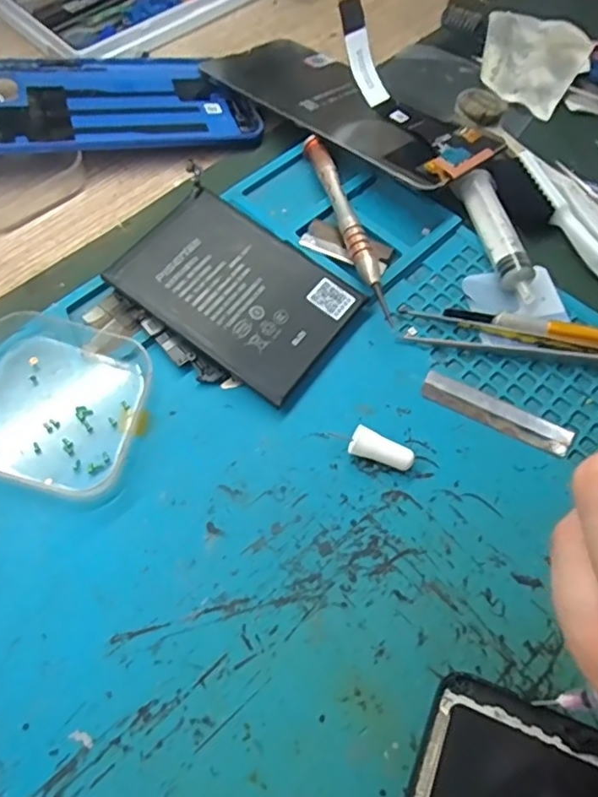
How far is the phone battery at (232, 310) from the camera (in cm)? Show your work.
Edge pixels: (149, 232), (320, 357)
Physical span across the line of sight ≈ 8.7 cm
Span in the image = √((320 − 149)² + (357 − 232)²) = 212 px
Focal length ≈ 570 px
Distance from the camera = focal length × physical span ÷ span in the image = 570 × 8.7 ÷ 212 = 23.4 cm
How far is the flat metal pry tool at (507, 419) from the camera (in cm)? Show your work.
Edge pixels: (424, 381), (570, 447)
Physical span across the line of sight ≈ 6.2 cm
Span in the image = √((570 − 424)² + (447 − 381)²) = 160 px
Distance from the camera = focal length × physical span ÷ span in the image = 570 × 6.2 ÷ 160 = 22.1 cm
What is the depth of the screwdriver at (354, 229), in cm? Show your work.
Edge pixels: (310, 136), (392, 325)
Physical span across the line of sight ≈ 9.4 cm
Span in the image = √((392 − 310)² + (325 − 136)²) = 206 px
Distance from the camera = focal length × physical span ÷ span in the image = 570 × 9.4 ÷ 206 = 26.0 cm
